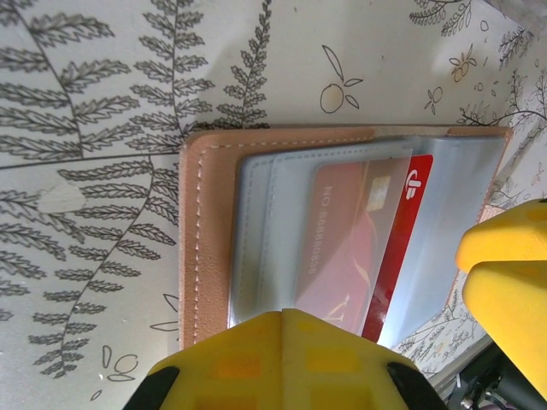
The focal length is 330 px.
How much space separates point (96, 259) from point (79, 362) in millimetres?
27

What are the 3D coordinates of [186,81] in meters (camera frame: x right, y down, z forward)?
(-0.018, -0.025, 0.066)

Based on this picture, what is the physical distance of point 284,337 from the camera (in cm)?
7.4

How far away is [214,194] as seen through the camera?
0.073 meters

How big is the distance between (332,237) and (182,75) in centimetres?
5.9

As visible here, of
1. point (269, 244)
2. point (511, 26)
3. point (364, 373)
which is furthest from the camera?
point (511, 26)

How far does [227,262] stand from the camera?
83mm

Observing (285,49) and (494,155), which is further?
(494,155)

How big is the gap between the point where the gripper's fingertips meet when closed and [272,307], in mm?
6

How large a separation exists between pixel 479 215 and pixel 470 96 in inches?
2.53

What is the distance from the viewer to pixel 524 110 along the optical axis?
0.555 feet

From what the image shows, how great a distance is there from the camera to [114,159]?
0.064 meters

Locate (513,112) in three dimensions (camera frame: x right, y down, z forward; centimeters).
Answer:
(11.7, -4.6, 16.2)

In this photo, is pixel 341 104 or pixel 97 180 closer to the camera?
pixel 97 180

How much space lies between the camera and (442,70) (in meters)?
0.115

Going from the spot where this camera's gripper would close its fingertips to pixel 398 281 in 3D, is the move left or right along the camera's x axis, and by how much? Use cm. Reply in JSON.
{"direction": "right", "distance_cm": 4.8}

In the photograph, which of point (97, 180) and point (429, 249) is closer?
point (97, 180)

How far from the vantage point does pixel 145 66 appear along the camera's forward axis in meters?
0.061

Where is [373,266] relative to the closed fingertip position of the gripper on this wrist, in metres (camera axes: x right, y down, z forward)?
(0.032, -0.013, 0.024)

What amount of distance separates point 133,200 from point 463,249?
11.4 cm

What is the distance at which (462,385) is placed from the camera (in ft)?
1.068

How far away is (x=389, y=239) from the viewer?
0.118 metres

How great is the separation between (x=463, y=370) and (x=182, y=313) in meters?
0.350

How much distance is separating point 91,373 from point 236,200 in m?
0.055

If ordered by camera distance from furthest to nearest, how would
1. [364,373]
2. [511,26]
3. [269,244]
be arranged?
[511,26] → [269,244] → [364,373]

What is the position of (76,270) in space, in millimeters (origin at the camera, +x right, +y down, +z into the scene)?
(-41, 13, 68)

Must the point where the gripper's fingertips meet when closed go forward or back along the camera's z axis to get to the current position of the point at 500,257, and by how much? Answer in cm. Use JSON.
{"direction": "forward", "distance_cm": 2.4}
